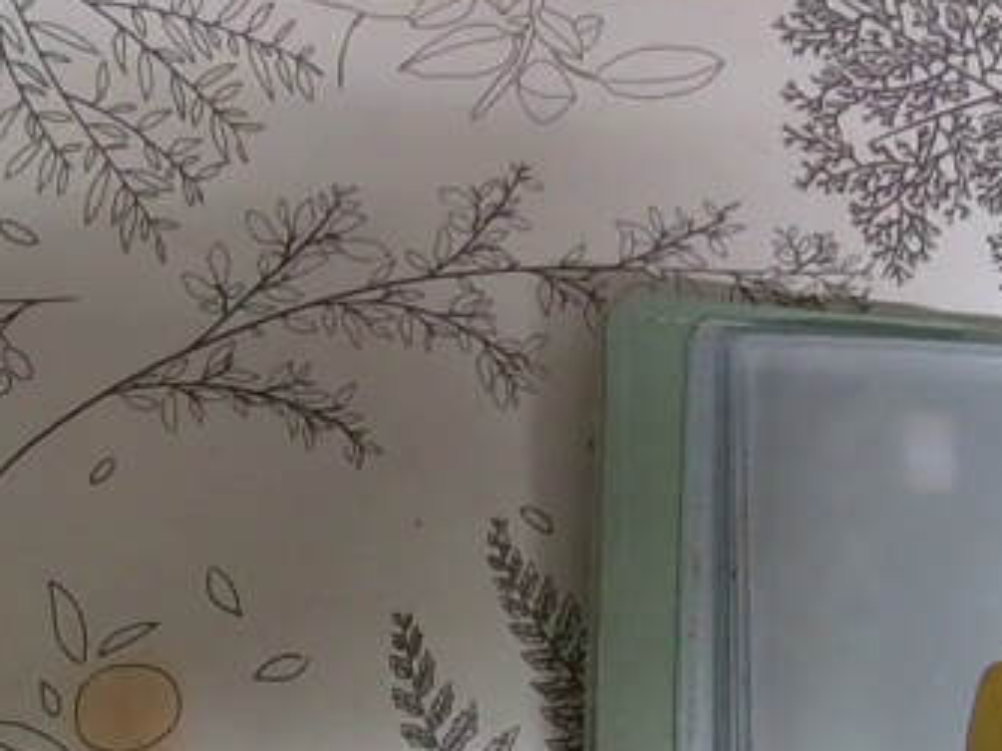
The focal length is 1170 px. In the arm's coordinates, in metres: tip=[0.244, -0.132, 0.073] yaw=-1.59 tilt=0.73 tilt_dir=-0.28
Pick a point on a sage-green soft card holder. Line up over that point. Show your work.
Sage-green soft card holder: pixel (856, 510)
Going straight down, the gripper lands at: (375, 656)
Gap right in the picture ≈ 0.064 m
Gap up in the picture ≈ 0.018 m
Picture right, in the arm's axes = (cos(yaw), sin(yaw)) = (cos(-1.59), sin(-1.59)) = (-0.019, -1.000)
Picture up, in the arm's axes = (-sin(yaw), cos(yaw)) = (1.000, -0.019)
Move = gap right · picture right + gap up · picture up = 0.064 · (-0.019, -1.000) + 0.018 · (1.000, -0.019) = (0.017, -0.064) m
Target = tip + move = (0.244, -0.132) + (0.017, -0.064) = (0.261, -0.196) m
Distance to move = √(0.017² + (-0.064)²) = 0.066 m
Lined up before moving (within 0.02 m)? 0.066 ≥ 0.02, so no
